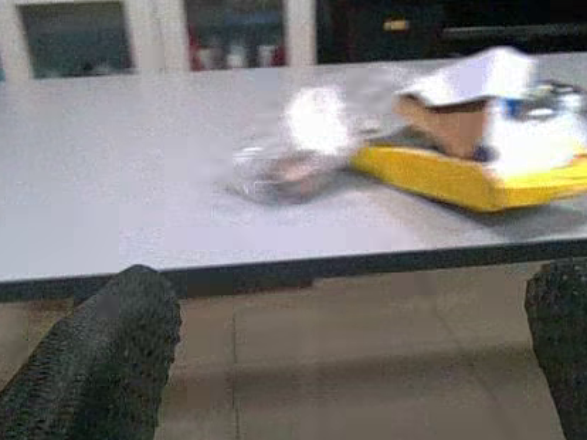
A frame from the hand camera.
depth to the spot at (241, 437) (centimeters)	114.0
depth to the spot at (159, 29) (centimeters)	131.1
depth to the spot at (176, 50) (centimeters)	133.3
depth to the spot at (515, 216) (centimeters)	40.6
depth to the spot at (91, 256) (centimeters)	37.4
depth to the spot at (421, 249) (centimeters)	37.0
